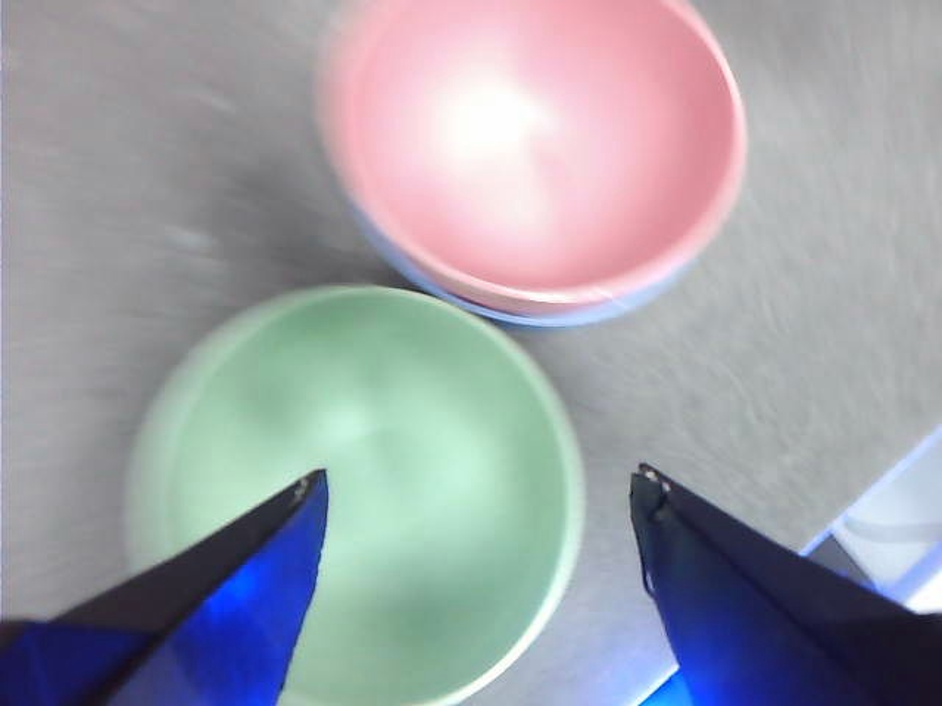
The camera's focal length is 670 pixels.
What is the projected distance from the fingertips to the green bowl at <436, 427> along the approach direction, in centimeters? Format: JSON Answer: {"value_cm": 15.2}
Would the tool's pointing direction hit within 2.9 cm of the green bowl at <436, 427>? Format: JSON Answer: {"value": false}
